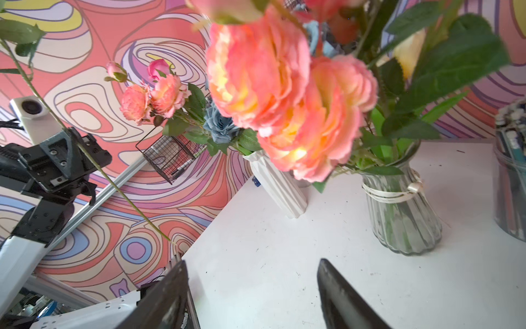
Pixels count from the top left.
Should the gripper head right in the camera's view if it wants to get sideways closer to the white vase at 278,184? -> yes
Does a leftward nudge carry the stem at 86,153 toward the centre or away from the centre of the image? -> away from the centre
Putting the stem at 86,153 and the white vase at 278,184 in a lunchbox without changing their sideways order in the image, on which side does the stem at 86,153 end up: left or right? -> left
